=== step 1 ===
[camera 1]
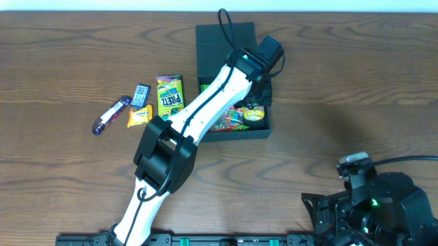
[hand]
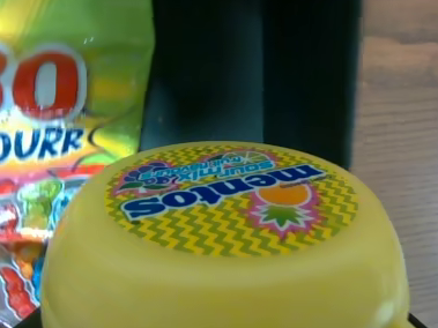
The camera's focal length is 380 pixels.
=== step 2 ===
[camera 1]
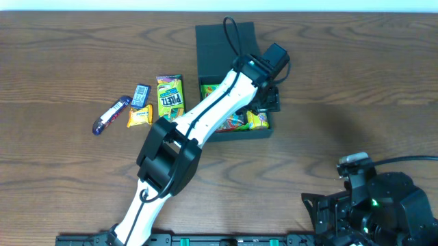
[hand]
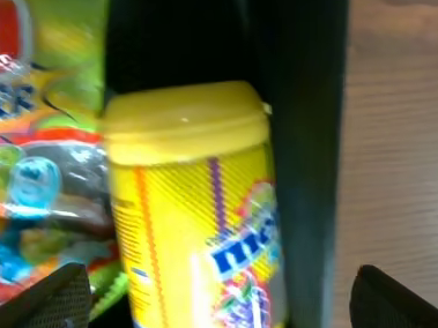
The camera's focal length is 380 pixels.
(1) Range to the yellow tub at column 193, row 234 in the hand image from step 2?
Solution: 11.6 centimetres
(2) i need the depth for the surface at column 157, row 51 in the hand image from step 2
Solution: 14.9 centimetres
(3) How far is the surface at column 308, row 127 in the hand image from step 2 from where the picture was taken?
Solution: 10.9 centimetres
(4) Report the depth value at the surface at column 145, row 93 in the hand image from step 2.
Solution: 11.7 centimetres
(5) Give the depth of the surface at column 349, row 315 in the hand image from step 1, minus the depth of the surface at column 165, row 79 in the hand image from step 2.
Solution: -8.7 centimetres
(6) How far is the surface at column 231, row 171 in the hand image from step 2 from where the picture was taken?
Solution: 11.4 centimetres
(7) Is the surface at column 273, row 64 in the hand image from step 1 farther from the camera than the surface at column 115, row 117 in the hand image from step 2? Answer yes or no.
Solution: yes
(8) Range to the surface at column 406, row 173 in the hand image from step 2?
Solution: 19.8 centimetres
